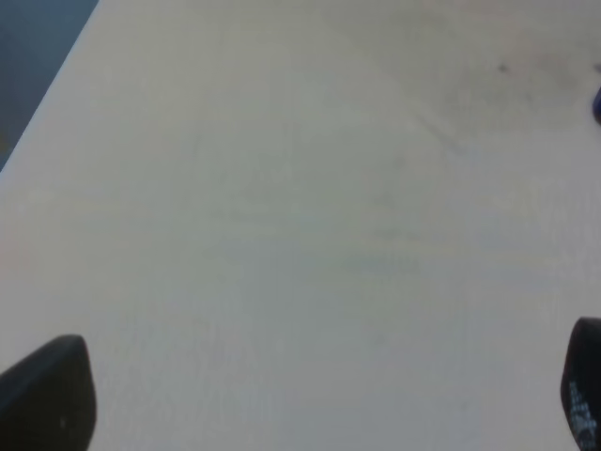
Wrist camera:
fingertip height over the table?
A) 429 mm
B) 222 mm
B
